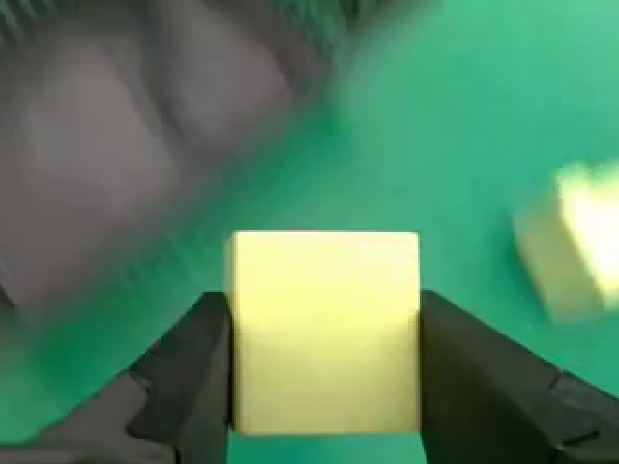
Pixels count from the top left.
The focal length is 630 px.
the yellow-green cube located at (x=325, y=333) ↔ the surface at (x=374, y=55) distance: 164 mm.
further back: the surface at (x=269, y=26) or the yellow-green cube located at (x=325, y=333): The surface at (x=269, y=26).
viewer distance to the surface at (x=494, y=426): 73 mm.
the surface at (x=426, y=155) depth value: 223 mm.
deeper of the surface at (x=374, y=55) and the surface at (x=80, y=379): The surface at (x=374, y=55).
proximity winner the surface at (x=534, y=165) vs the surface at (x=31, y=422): The surface at (x=31, y=422).
